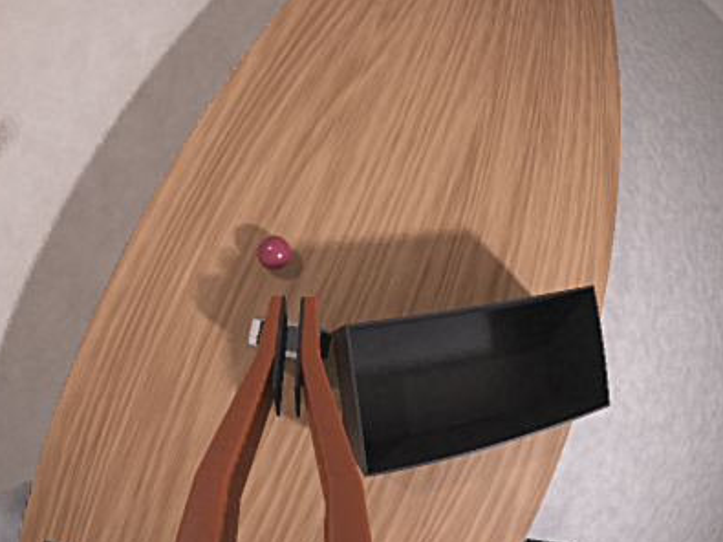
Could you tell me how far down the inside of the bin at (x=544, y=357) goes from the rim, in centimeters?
12

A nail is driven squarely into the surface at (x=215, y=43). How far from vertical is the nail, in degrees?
90

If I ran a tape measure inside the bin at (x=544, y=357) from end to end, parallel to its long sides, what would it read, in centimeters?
28

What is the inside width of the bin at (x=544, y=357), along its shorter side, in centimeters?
13

